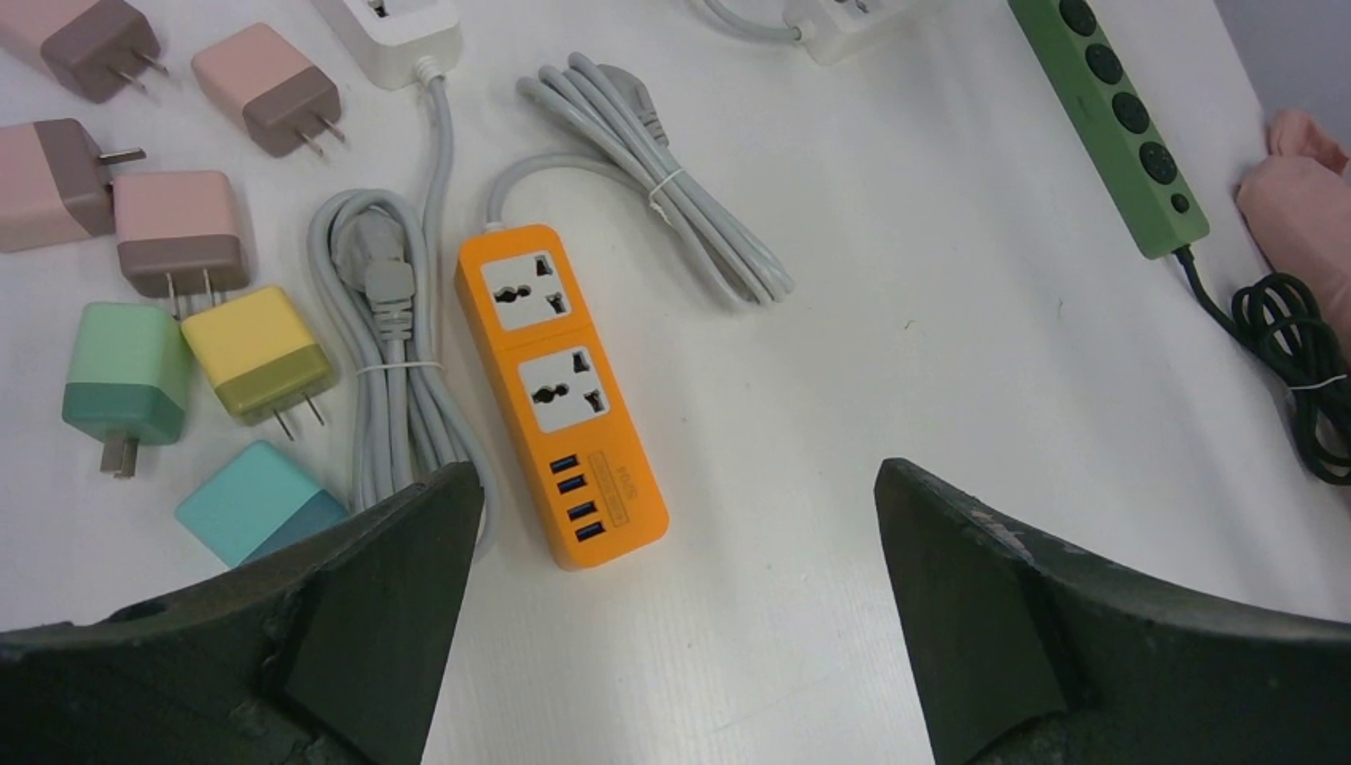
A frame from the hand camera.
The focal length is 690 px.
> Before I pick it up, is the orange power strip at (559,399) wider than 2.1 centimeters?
Yes.
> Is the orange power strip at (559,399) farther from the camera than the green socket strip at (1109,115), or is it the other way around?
green socket strip
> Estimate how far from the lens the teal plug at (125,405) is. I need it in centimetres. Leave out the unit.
24.2
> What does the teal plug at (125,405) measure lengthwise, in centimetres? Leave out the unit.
6.3
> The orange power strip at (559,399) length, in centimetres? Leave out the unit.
15.6
